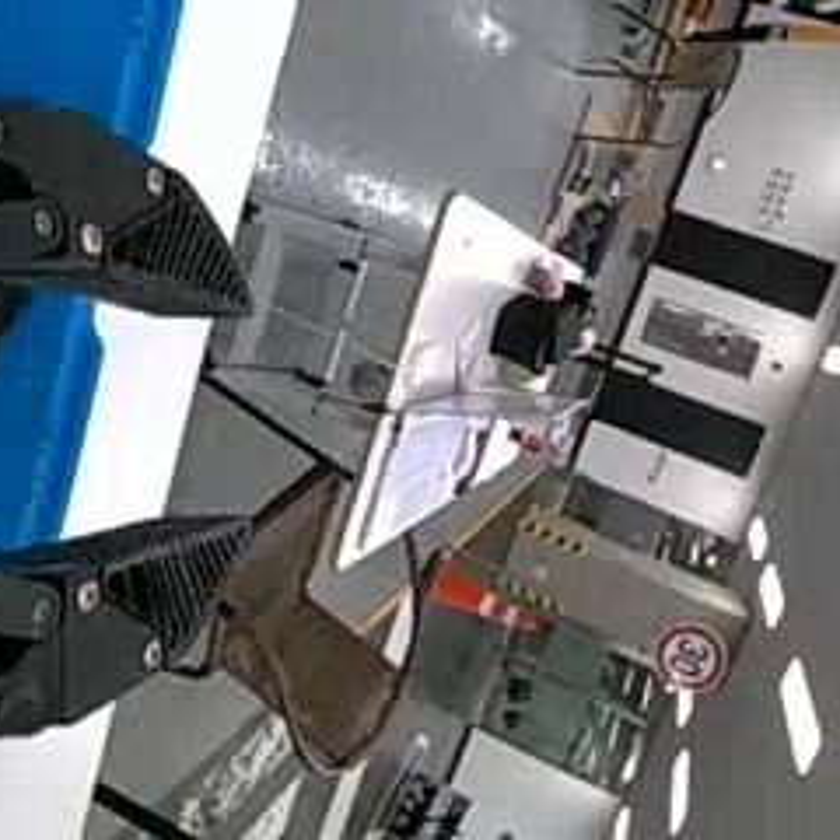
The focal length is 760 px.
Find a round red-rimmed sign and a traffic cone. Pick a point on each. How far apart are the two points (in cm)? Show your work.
Round red-rimmed sign: pixel (691, 656), depth ≈ 498.0 cm
Traffic cone: pixel (460, 589), depth ≈ 492.4 cm
Offset in the image plane ≈ 158.4 cm
Depth offset = 498.0 - 492.4 = 5.6 cm
Straight-line distance = √(offset in the image plane² + depth offset²) = √(158.4² + 5.6²) = 158.5 cm
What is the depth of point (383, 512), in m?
1.243
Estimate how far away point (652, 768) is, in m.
9.262
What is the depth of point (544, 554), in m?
8.015
